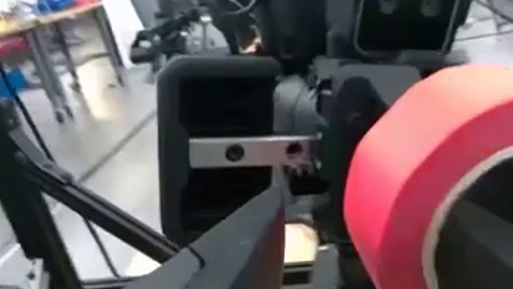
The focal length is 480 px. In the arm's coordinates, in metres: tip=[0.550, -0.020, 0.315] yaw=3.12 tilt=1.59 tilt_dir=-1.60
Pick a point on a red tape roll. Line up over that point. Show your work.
Red tape roll: pixel (482, 114)
Where the gripper would land: (364, 211)
Error right in the picture ≈ 0.026 m
Error up in the picture ≈ -0.008 m, after correcting for the viewing angle (in raw pixels, the point is above the landing spot)
Picture right, in the arm's axes = (cos(yaw), sin(yaw)) = (cos(3.12), sin(3.12)) = (-1.000, 0.022)
Picture up, in the arm's axes = (-sin(yaw), cos(yaw)) = (-0.022, -1.000)
Move = error right × picture right + error up × picture up = 0.026 × (-1.000, 0.022) + (-0.008) × (-0.022, -1.000) = (-0.026, 0.009) m
Target = tip + move = (0.550, -0.020) + (-0.026, 0.009) = (0.524, -0.011) m
Distance to move = √((-0.026)² + 0.009²) = 0.028 m
Already lined up (within 0.02 m)? 0.028 ≥ 0.02, so no
